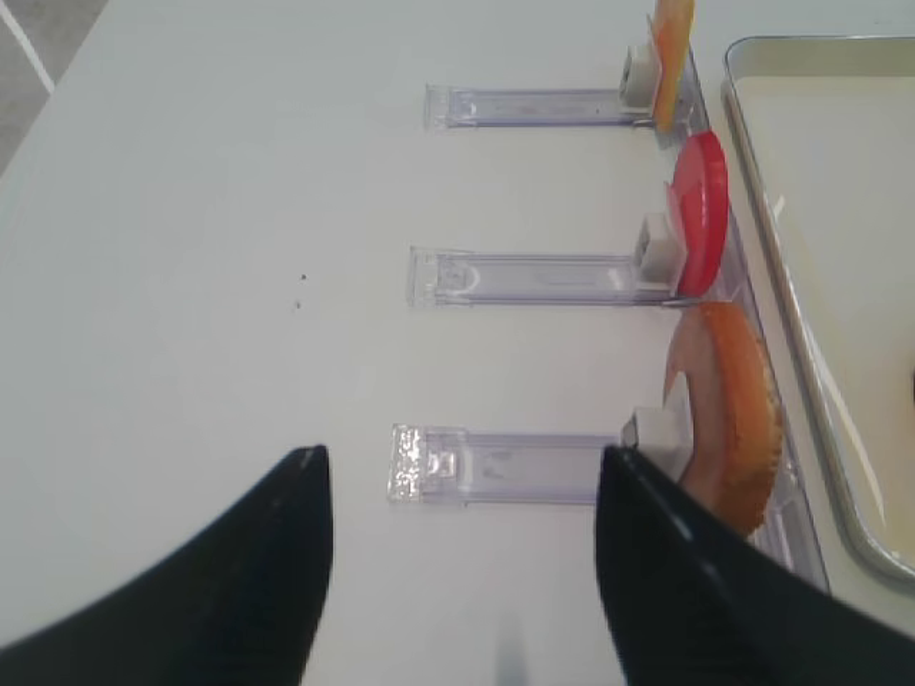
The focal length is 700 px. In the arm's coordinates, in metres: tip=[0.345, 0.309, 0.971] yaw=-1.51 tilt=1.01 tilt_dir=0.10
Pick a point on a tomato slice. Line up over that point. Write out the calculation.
Tomato slice: pixel (701, 215)
Going straight down, the gripper lands at: (494, 676)
Error right in the picture: about 0.107 m
Error up in the picture: about 0.184 m
Picture right, in the arm's axes = (cos(yaw), sin(yaw)) = (cos(-1.51), sin(-1.51)) = (0.061, -0.998)
Picture up, in the arm's axes = (-sin(yaw), cos(yaw)) = (0.998, 0.061)
Move = error right * picture right + error up * picture up = 0.107 * (0.061, -0.998) + 0.184 * (0.998, 0.061) = (0.190, -0.096) m
Goal = tip + move = (0.345, 0.309) + (0.190, -0.096) = (0.535, 0.213) m
Distance to move = sqrt(0.190^2 + (-0.096)^2) = 0.213 m
Already lined up (within 0.02 m)? 0.213 >= 0.02, so no
